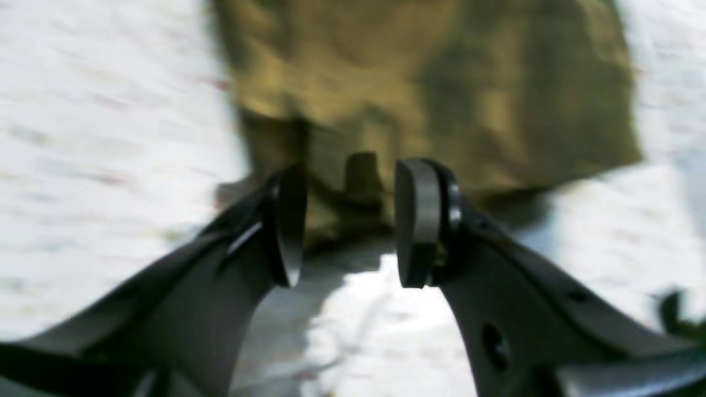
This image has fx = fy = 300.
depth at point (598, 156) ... 192 mm
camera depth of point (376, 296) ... 207 mm
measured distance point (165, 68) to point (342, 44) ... 126 mm
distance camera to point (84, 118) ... 209 mm
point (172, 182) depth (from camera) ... 208 mm
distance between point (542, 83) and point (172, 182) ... 259 mm
